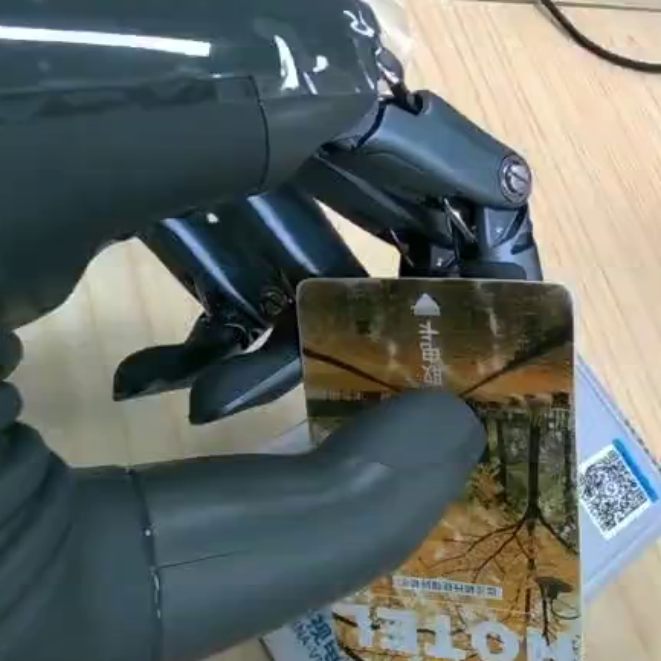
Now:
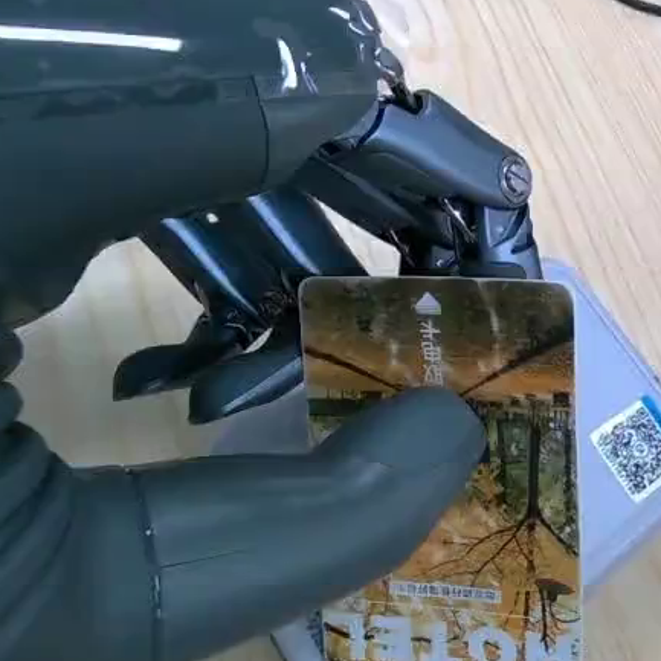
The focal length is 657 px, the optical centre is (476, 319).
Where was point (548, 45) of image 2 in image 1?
[530, 94]
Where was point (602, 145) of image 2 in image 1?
[579, 192]
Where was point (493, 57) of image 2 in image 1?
[479, 106]
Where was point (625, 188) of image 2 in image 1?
[599, 234]
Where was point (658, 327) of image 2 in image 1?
[628, 367]
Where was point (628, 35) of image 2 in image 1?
[604, 87]
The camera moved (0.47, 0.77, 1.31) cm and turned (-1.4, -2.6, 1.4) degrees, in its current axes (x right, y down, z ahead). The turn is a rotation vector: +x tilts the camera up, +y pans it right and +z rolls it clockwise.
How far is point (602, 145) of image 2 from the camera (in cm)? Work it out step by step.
Match in image 1: (579, 192)
Lens distortion: small
Without the rotation = (579, 192) rotated by (1.4, 2.6, -1.4) degrees = (607, 171)
Shift in y = 171 - 145 = 26 px
Pixels from centre = 171 - 319 = -148 px
Depth = (focal length · move down - pixels from centre · move ahead) / shift = (657 · 0.77 - (-148) · 1.31) / 26 = (505.89 - (-193.88)) / 26 = 699.77 / 26 = 26.9 cm
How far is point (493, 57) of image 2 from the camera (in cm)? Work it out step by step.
Match in image 1: (479, 106)
Lens distortion: small
Without the rotation = (479, 106) rotated by (1.4, 2.6, -1.4) degrees = (504, 87)
Shift in y = 87 - 57 = 30 px
Pixels from centre = 87 - 319 = -232 px
Depth = (focal length · move down - pixels from centre · move ahead) / shift = (657 · 0.77 - (-232) · 1.31) / 30 = (505.89 - (-303.92)) / 30 = 809.81 / 30 = 27.0 cm
